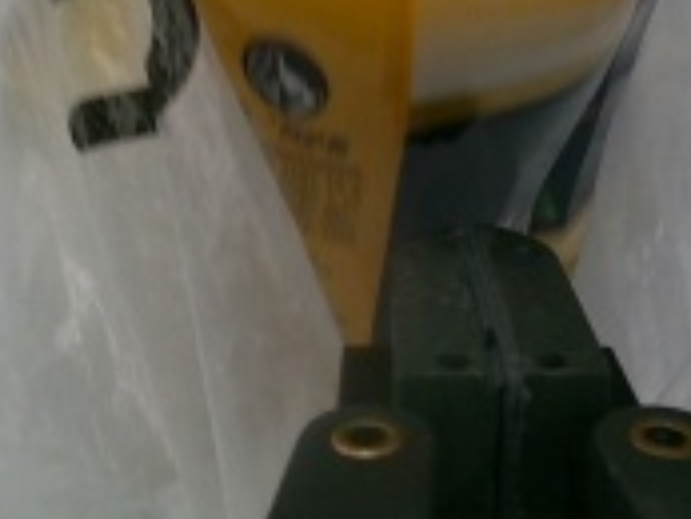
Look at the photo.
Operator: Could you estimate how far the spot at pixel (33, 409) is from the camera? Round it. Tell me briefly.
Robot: Estimated at 20 cm.
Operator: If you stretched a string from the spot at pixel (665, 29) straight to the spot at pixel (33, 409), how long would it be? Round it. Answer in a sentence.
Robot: They're about 23 cm apart.
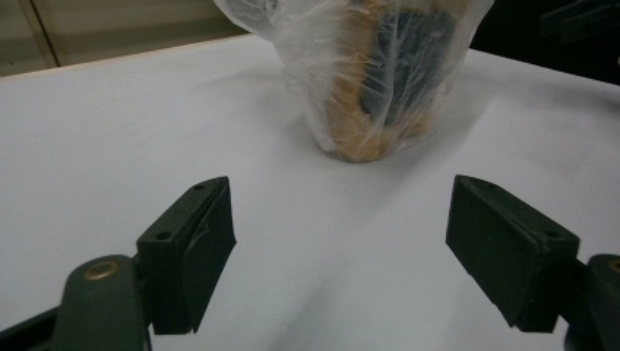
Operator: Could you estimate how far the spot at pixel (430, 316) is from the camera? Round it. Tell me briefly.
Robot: Estimated at 16 cm.
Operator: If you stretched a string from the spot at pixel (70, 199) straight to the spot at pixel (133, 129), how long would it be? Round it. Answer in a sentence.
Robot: They're about 9 cm apart.
